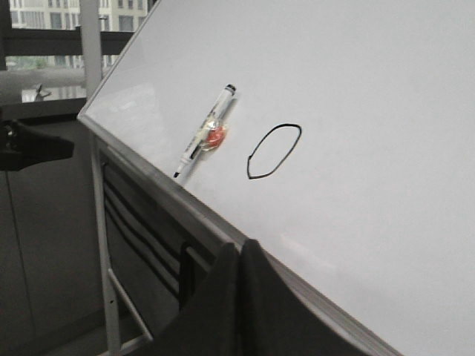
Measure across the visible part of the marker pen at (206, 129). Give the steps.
True size ~ 12.9 cm
Edges: (180, 172), (234, 86)
Size in pixels = sqrt((234 - 180)**2 + (172 - 86)**2) = 102 px
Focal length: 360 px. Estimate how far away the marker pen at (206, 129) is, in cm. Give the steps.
Distance = focal length * true size / size in pixels = 360 * 12.9 / 102 = 45.5 cm
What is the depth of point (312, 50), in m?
0.426
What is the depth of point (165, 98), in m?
0.604
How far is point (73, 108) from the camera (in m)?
1.001
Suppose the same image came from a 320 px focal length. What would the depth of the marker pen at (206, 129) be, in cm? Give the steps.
Distance = focal length * true size / size in pixels = 320 * 12.9 / 102 = 40.5 cm
